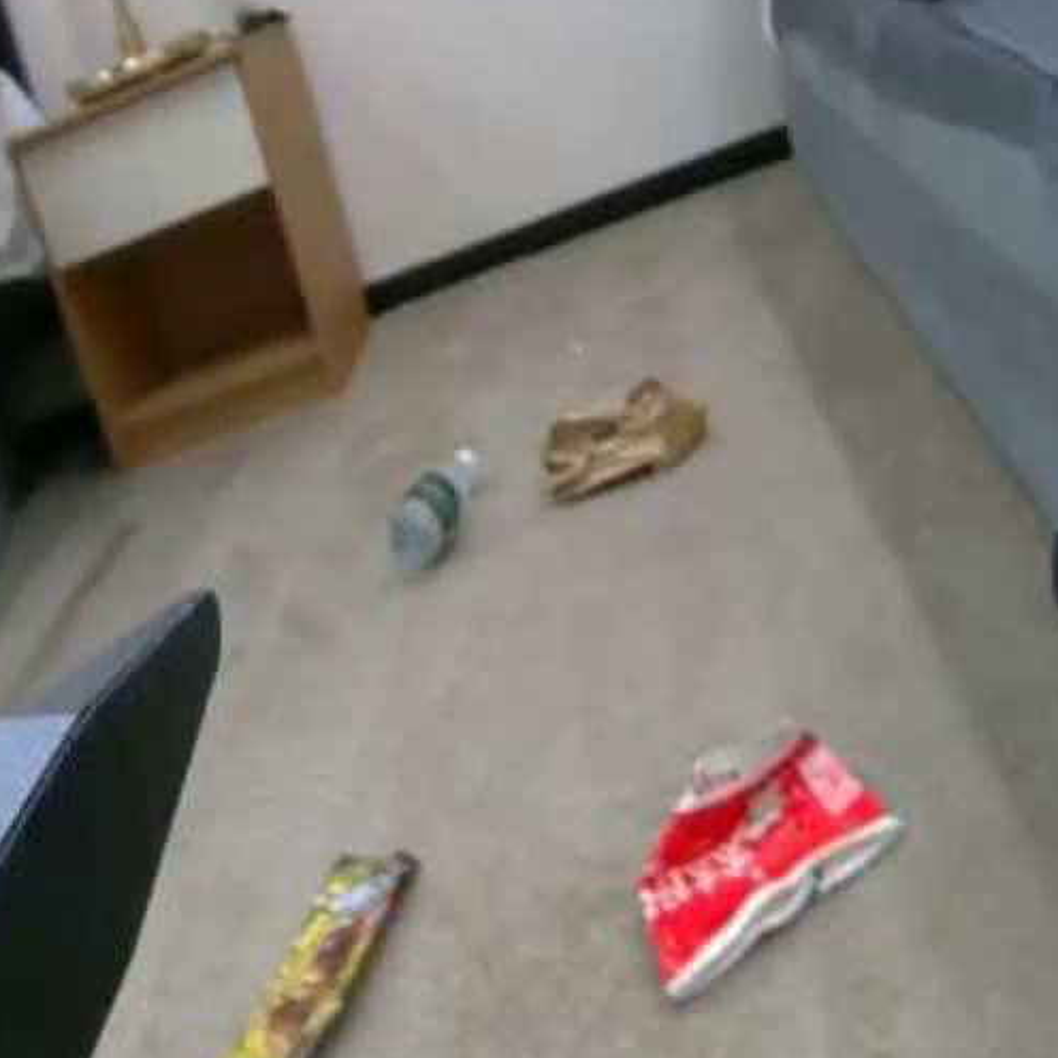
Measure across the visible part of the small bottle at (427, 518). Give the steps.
Actual size ≈ 15.0 cm
Opposite edges: (401, 572), (464, 446)
Size in the image = √((464 − 401)² + (572 − 446)²) = 141 px
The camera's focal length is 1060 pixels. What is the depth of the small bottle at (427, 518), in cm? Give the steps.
Distance from the camera = focal length × actual size / size in the image = 1060 × 15.0 / 141 = 112.8 cm
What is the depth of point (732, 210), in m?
1.793
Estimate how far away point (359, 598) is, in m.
1.138
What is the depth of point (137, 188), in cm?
162.0
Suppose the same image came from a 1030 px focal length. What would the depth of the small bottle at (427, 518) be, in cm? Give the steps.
Distance from the camera = focal length × actual size / size in the image = 1030 × 15.0 / 141 = 109.6 cm
